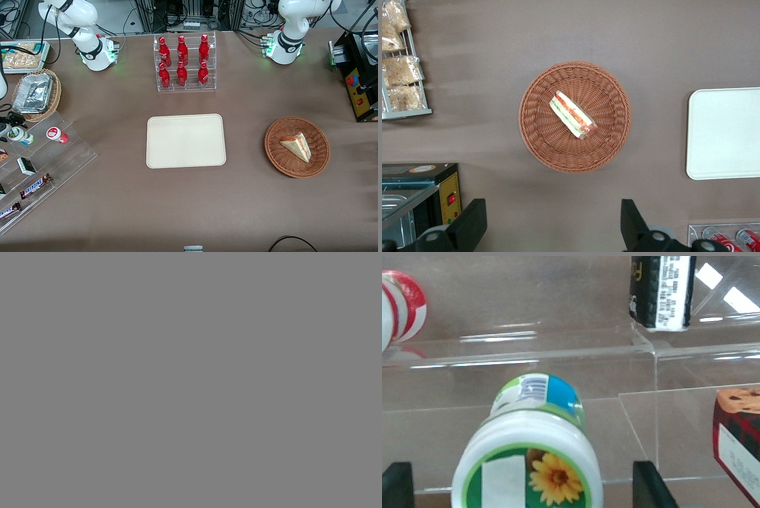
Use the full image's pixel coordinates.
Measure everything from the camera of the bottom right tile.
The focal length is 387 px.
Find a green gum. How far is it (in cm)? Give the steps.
Pixel: (528, 481)
Endpoints: (451, 495), (594, 453)
Span in the image = √((594 − 451)² + (495 − 453)²) = 149 px
Actual span ≈ 5.3 cm
Distance = focal length × actual span ÷ span in the image = 387 × 5.3 ÷ 149 = 13.8 cm
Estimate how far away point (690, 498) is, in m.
0.382
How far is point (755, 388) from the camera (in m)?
0.210
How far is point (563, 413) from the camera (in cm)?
15.8
